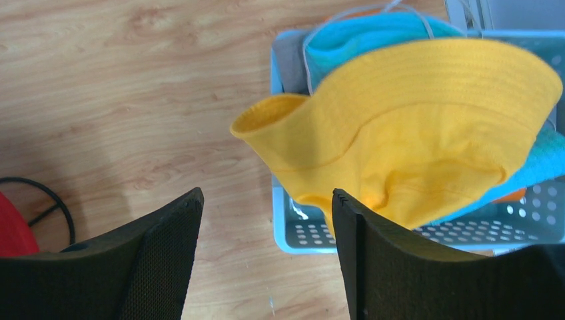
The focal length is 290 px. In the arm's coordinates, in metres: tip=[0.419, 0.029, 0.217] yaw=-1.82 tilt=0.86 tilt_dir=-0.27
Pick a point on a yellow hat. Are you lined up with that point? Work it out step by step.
Yellow hat: at (410, 133)
Spot straight below the gripper: (270, 177)
Gap right in the image: about 0.121 m
Gap up in the image: about 0.041 m
Image right, in the arm's axes = (cos(yaw), sin(yaw)) = (cos(-1.82), sin(-1.82)) = (-0.247, -0.969)
Image up, in the arm's axes = (-sin(yaw), cos(yaw)) = (0.969, -0.247)
Move = gap right * image right + gap up * image up = 0.121 * (-0.247, -0.969) + 0.041 * (0.969, -0.247) = (0.010, -0.127) m
New position = tip + move = (0.419, 0.029) + (0.010, -0.127) = (0.429, -0.098) m
Length of the move = sqrt(0.010^2 + (-0.127)^2) = 0.127 m
Lined up (within 0.02 m)? 0.127 >= 0.02, so no
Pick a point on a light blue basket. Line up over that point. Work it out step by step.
Light blue basket: at (505, 226)
Spot straight below the gripper: (270, 177)
Gap right in the image: about 0.268 m
Gap up in the image: about -0.059 m
Image right, in the arm's axes = (cos(yaw), sin(yaw)) = (cos(-1.82), sin(-1.82)) = (-0.247, -0.969)
Image up, in the arm's axes = (-sin(yaw), cos(yaw)) = (0.969, -0.247)
Move = gap right * image right + gap up * image up = 0.268 * (-0.247, -0.969) + (-0.059) * (0.969, -0.247) = (-0.123, -0.245) m
New position = tip + move = (0.419, 0.029) + (-0.123, -0.245) = (0.296, -0.216) m
Length of the move = sqrt((-0.123)^2 + (-0.245)^2) = 0.274 m
Already lined up (within 0.02 m)? 0.274 >= 0.02, so no
